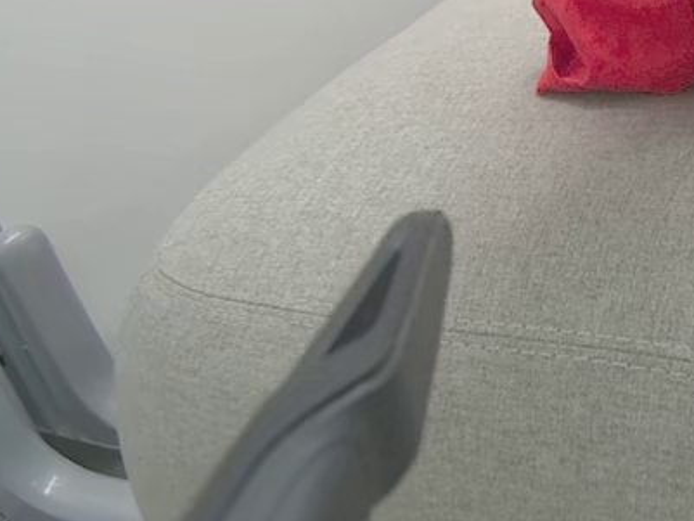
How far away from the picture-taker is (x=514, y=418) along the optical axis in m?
0.292

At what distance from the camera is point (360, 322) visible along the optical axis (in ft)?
0.308

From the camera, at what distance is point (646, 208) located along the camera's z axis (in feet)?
0.978

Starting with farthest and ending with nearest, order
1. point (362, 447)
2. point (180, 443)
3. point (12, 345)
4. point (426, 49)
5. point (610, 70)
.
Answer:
point (12, 345)
point (426, 49)
point (180, 443)
point (610, 70)
point (362, 447)

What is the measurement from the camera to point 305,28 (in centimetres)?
91.5

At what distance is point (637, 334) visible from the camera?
271 mm

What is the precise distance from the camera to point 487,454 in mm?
300

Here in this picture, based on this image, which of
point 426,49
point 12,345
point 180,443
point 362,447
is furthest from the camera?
point 12,345

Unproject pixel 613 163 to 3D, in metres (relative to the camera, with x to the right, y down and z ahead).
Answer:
(0.103, -0.038, 0.324)

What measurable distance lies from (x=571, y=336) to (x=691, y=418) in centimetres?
4.9

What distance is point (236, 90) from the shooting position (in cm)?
84.4

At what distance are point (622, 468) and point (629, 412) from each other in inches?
0.73

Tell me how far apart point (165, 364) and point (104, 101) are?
15.40 inches

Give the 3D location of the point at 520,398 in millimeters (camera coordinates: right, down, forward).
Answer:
(58, 48, 291)

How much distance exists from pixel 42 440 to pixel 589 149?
0.516 metres

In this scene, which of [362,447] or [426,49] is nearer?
[362,447]

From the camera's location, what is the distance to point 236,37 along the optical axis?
0.834 m

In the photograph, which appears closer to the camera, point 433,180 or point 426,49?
point 433,180

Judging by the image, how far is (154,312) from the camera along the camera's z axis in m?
0.404

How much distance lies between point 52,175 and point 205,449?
1.257 feet

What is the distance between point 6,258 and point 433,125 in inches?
15.39

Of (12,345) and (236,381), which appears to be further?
(12,345)

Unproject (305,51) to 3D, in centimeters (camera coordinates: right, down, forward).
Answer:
(-4.2, -21.8, 92.0)
